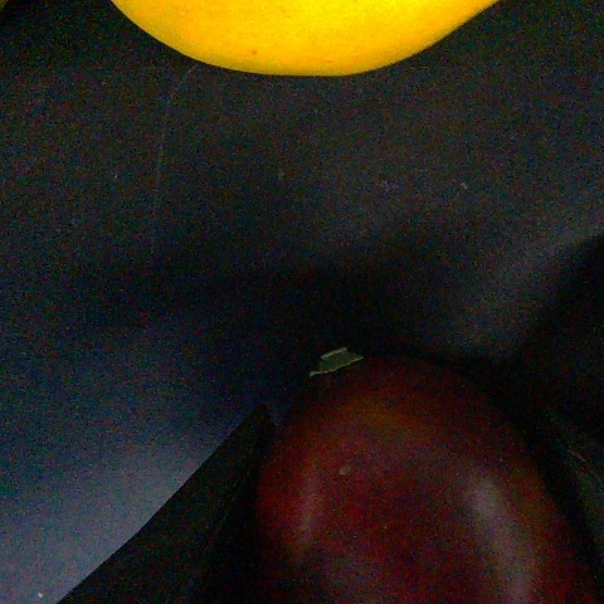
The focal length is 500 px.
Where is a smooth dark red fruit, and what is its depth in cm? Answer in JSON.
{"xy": [402, 493], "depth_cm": 6.9}
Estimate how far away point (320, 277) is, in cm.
10.9
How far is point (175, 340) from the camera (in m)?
0.111
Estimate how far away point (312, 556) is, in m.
0.067
